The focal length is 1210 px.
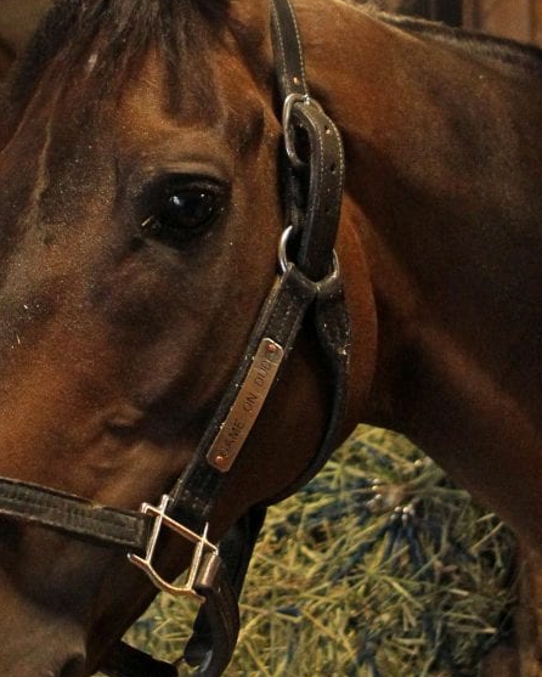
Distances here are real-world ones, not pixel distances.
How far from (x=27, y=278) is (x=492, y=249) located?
0.51 meters

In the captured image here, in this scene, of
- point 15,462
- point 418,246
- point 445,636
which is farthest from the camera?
point 445,636

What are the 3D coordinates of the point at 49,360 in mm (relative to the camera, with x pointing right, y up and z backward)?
(-197, -20, -1067)

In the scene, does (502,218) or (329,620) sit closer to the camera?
(502,218)

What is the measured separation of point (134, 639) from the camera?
2.09 meters

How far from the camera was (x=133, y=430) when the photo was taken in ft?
3.62

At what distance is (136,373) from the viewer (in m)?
1.10

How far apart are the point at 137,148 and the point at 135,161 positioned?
0.5 inches

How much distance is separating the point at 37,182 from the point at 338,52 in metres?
0.37

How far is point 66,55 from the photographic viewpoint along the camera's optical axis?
119cm

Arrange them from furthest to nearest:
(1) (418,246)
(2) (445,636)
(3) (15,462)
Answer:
(2) (445,636) > (1) (418,246) > (3) (15,462)

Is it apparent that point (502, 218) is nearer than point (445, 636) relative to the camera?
Yes

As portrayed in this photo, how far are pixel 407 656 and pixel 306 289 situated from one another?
2.88 ft

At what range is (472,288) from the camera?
131 centimetres

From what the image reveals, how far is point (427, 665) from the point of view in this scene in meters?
1.81

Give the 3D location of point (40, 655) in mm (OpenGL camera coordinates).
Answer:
(-201, -276, -1032)

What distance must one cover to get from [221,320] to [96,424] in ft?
0.51

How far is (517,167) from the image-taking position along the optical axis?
52.4 inches

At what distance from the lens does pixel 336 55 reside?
1.28 meters

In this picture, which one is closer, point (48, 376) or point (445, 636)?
point (48, 376)

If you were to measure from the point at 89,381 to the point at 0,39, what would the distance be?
11104 millimetres

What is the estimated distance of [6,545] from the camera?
1036 millimetres

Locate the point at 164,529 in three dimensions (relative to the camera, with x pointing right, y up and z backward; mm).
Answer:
(-99, -178, -1113)
